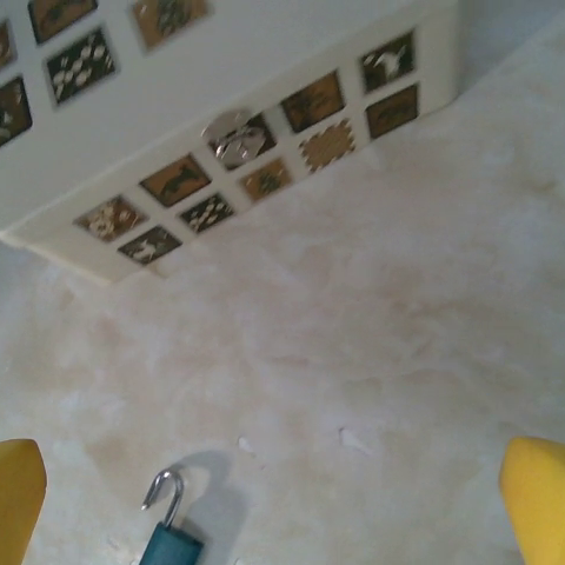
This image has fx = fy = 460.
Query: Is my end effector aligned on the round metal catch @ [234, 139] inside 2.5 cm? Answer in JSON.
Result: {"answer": false}
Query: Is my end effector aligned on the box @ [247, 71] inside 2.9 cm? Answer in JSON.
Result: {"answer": false}
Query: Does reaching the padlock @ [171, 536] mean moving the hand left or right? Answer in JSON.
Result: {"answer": "left"}
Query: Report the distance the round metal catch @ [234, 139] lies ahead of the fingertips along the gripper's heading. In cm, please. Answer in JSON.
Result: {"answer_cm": 15.0}
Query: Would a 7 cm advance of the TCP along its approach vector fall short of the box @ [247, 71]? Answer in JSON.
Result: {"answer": true}
